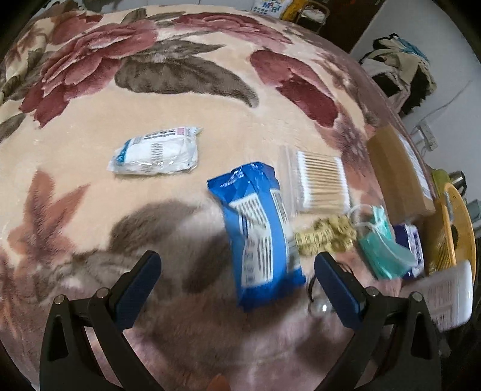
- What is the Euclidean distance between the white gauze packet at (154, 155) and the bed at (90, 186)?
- ~0.090 m
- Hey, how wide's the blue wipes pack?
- ~0.052 m
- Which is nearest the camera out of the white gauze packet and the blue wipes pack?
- The blue wipes pack
